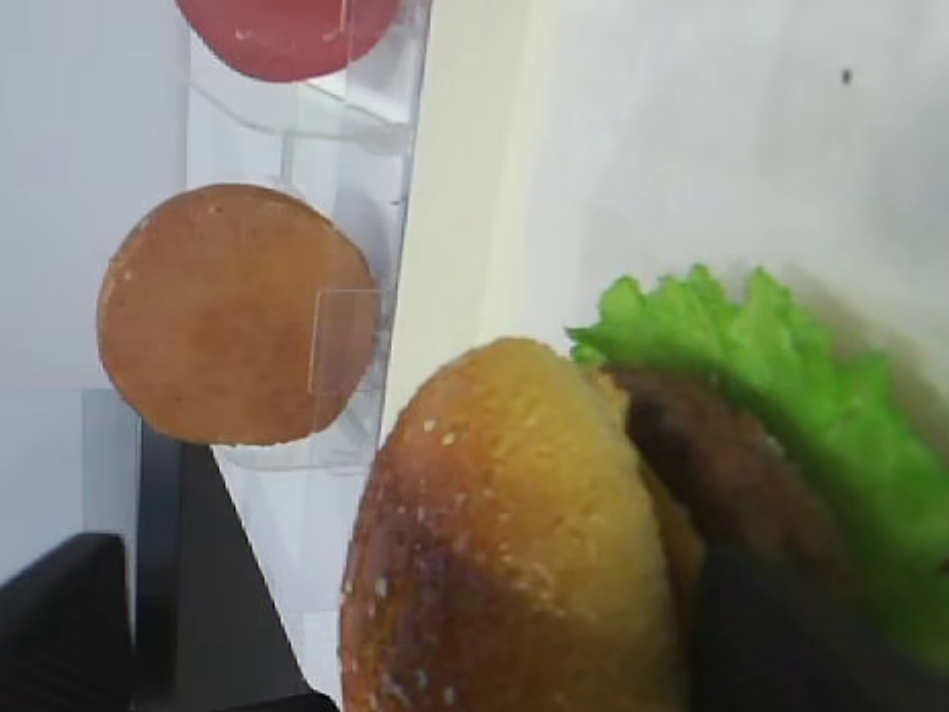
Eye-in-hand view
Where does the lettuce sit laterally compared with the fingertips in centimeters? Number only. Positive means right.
+6.2
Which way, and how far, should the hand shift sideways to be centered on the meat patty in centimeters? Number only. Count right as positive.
+4.3
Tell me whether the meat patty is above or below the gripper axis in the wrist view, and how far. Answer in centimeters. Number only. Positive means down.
-0.5
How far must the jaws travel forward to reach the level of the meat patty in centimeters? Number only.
1.4
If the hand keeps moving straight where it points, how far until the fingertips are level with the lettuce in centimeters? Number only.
0.9
